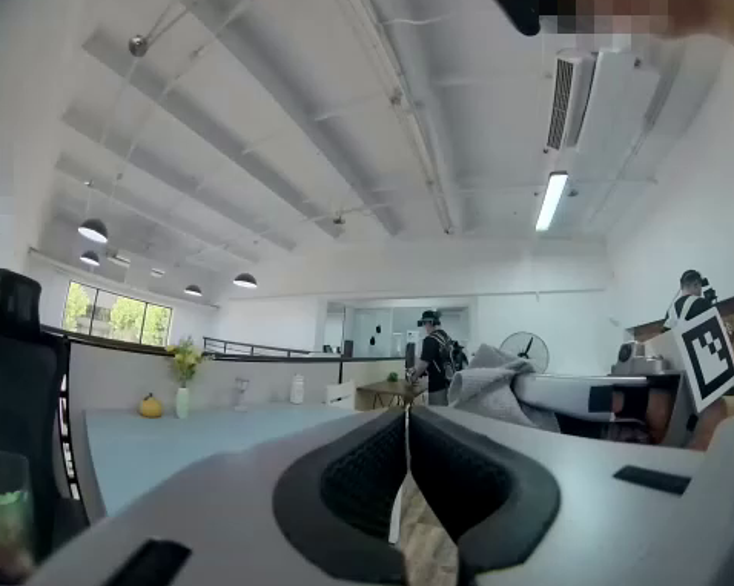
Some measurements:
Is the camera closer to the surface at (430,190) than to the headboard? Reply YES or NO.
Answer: I don't see a headboard.
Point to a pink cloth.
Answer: This photo doesn't show any pink cloth.
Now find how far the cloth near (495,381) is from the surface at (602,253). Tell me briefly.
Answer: It's about 4.81 m.
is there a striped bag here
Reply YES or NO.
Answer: NO
